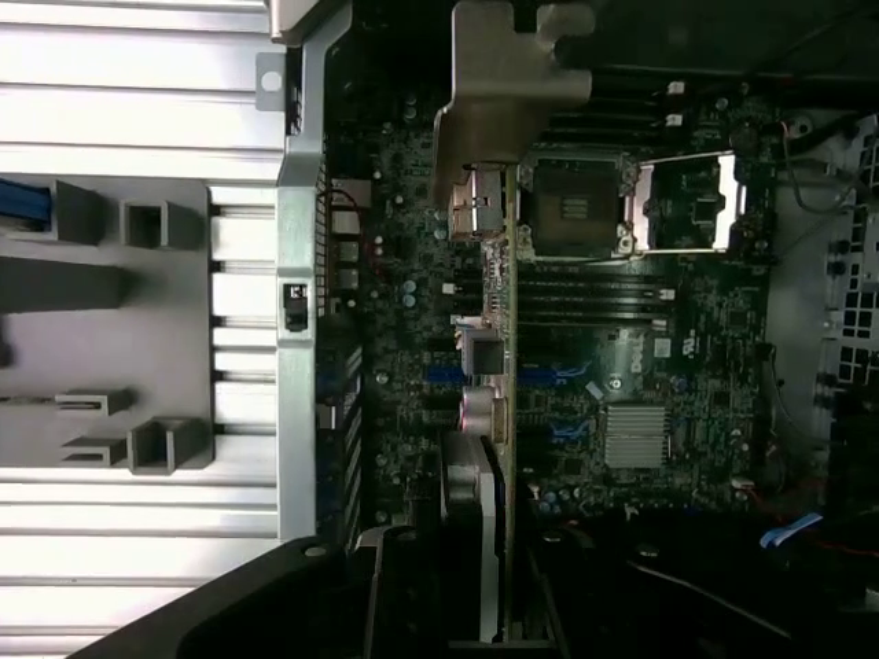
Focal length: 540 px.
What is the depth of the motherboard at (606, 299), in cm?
38.2
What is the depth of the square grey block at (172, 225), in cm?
36.2
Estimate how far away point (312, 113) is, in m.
0.23
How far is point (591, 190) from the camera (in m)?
0.37
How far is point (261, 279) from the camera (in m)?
0.39
